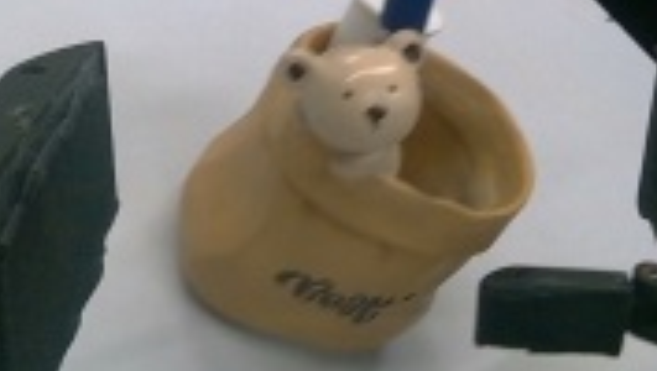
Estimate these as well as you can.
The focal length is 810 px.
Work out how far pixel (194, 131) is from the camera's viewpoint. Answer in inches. 11.5 in.
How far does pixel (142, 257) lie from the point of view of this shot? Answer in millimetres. 249 mm.
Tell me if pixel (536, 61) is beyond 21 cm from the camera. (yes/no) Yes.
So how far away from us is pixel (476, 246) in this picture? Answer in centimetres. 22.3 cm.
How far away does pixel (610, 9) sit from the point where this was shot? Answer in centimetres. 117.1 cm.
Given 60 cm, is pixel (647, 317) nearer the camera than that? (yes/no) Yes.
